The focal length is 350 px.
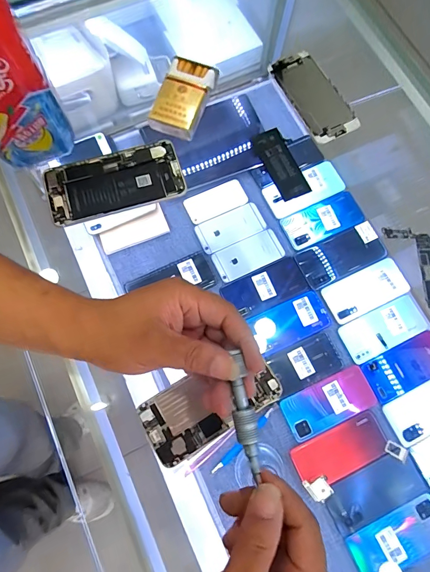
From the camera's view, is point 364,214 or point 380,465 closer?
point 380,465

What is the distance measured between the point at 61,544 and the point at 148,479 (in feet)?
0.981

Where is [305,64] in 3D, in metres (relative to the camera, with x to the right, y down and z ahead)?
(0.120, -0.293, 0.463)

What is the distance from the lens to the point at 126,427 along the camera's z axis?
3.883 ft

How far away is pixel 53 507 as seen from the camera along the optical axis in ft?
3.145

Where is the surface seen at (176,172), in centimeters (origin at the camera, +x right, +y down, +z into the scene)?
(-4.6, -13.3, 41.4)

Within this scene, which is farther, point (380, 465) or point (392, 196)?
point (392, 196)

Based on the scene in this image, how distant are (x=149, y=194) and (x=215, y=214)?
30.2 centimetres

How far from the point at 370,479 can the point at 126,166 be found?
1.995 ft

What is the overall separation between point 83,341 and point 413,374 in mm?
584

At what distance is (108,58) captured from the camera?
2.092 feet

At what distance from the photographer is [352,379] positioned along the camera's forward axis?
617 millimetres

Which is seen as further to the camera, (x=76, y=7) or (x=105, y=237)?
(x=105, y=237)

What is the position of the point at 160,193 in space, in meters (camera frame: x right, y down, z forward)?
(-0.063, -0.108, 0.410)

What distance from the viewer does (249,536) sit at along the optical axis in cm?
22.1

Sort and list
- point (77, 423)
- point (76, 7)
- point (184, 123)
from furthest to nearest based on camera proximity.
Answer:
point (77, 423) → point (76, 7) → point (184, 123)

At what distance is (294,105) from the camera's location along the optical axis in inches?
17.59

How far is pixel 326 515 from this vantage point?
572 mm

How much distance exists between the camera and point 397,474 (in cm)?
58.1

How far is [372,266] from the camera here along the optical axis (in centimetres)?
67.2

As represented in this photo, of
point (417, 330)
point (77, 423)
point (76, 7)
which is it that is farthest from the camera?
point (77, 423)

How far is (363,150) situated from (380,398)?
19.74 inches
